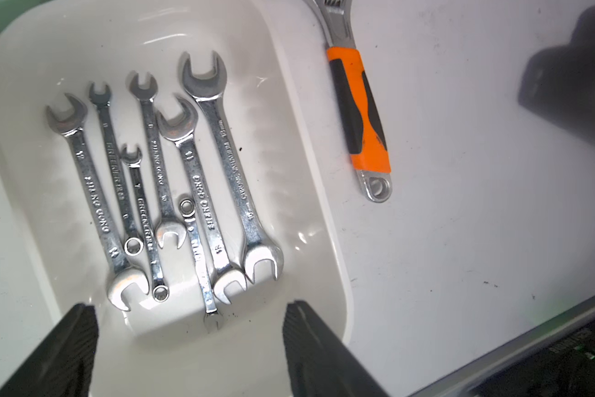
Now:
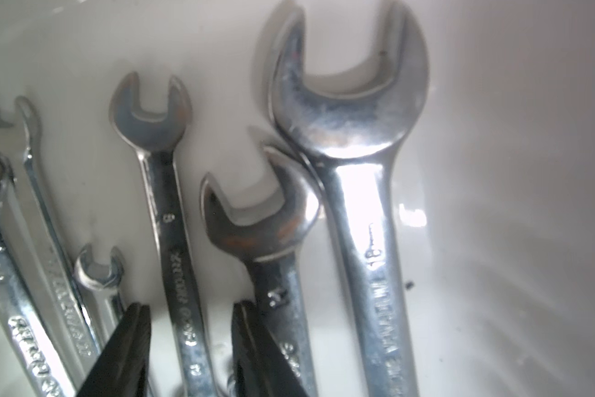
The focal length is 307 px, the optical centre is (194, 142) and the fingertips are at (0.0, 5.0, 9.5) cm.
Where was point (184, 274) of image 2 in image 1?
[160, 148]
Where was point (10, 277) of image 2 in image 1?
[86, 157]
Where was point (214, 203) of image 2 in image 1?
[162, 118]
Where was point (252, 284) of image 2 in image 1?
[179, 150]
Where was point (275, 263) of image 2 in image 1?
[186, 141]
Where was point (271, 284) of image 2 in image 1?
[186, 150]
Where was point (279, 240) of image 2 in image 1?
[186, 130]
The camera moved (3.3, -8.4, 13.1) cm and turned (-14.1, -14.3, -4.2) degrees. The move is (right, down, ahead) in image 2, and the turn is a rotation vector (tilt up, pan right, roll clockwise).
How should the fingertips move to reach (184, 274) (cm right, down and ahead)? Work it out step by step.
In image 1: (160, 148)
Lens distortion: small
With the camera's turn undone = (160, 148) rotated by (14.1, 14.3, 4.2) degrees = (240, 71)
Parallax in y = 71 - 274 = -203 px
Pixels from centre = 71 - 142 = -71 px
Depth = (focal length * move down - pixels from centre * move ahead) / parallax = (307 * (-8.4) - (-71) * 13.1) / (-203) = (-2578.8 - (-930.1)) / (-203) = -1648.7 / (-203) = 8.1 cm
Right of the camera: about -0.3 cm
Down from the camera: about 3.3 cm
From the fingertips = (right, down, depth) - fingertips = (-0.3, 3.3, 8.1) - (0.0, 5.0, 9.5) = (-0.3, -1.7, -1.4) cm
Between the fingers? no
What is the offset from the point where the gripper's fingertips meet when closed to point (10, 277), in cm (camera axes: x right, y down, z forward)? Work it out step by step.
In image 1: (86, 157)
Lens distortion: small
With the camera's turn undone = (86, 157) rotated by (14.1, 14.3, 4.2) degrees = (168, 77)
Parallax in y = 77 - 277 = -200 px
Pixels from centre = 77 - 142 = -65 px
Depth = (focal length * move down - pixels from centre * move ahead) / parallax = (307 * (-8.4) - (-65) * 13.1) / (-200) = (-2578.8 - (-851.5)) / (-200) = -1727.3 / (-200) = 8.6 cm
Right of the camera: about -5.2 cm
Down from the camera: about 3.6 cm
From the fingertips = (right, down, depth) - fingertips = (-5.2, 3.6, 8.6) - (0.0, 5.0, 9.5) = (-5.2, -1.4, -0.9) cm
Between the fingers? no
